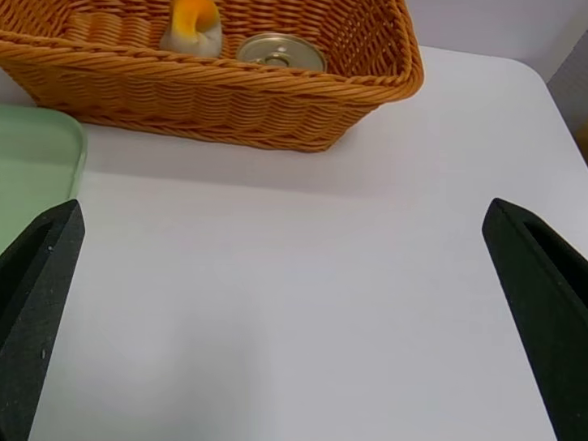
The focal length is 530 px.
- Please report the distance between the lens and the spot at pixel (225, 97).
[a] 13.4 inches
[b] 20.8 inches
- [a] 13.4 inches
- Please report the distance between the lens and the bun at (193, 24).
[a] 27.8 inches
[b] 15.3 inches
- [b] 15.3 inches
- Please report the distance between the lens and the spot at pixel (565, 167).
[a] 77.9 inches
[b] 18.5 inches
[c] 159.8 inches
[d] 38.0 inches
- [b] 18.5 inches
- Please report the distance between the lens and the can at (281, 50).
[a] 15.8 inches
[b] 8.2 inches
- [a] 15.8 inches
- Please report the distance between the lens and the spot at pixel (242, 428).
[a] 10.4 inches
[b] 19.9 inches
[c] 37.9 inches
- [a] 10.4 inches
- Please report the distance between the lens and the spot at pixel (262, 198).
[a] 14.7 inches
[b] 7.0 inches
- [a] 14.7 inches
